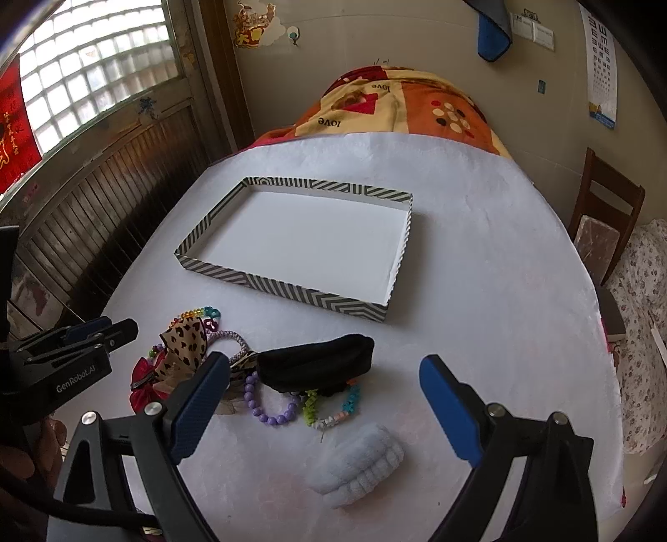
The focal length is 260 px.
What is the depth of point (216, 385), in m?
0.096
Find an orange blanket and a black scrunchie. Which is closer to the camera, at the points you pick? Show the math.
Orange blanket: at (371, 98), depth ≈ 55.0 cm
Black scrunchie: at (323, 367), depth ≈ 21.0 cm
Compare the depths: 21.0 < 55.0
Closer: black scrunchie
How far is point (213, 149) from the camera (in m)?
0.719
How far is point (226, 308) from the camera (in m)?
0.322
